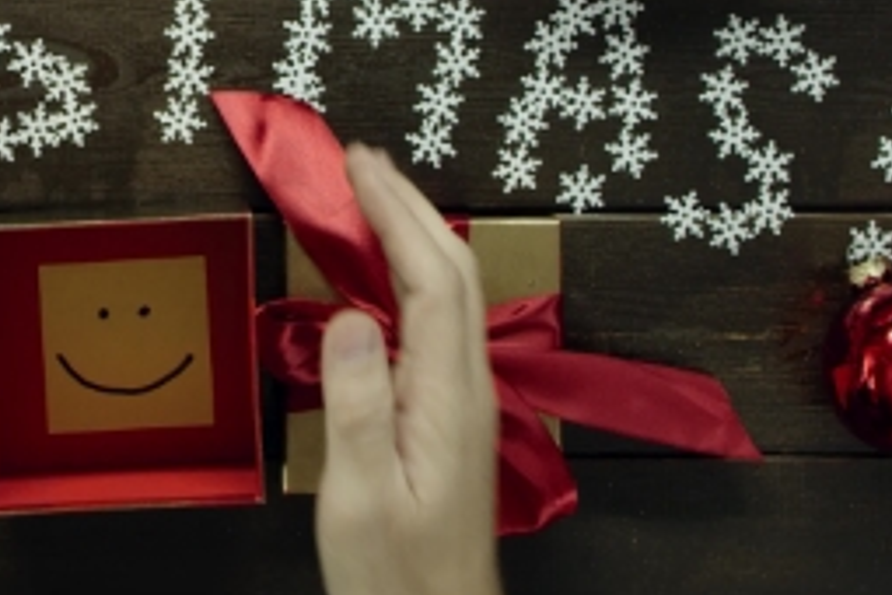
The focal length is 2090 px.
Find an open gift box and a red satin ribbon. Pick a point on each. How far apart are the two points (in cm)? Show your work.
Open gift box: at (113, 365), depth ≈ 69.9 cm
Red satin ribbon: at (512, 330), depth ≈ 70.0 cm
Gap in the image plane ≈ 13.4 cm
Depth gap = 70.0 - 69.9 = 0.1 cm
Straight-line distance = √(gap in the image plane² + depth gap²) = √(13.4² + 0.1²) = 13.4 cm
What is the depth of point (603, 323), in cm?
73.4
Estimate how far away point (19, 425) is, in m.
0.704
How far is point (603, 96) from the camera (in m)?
0.727
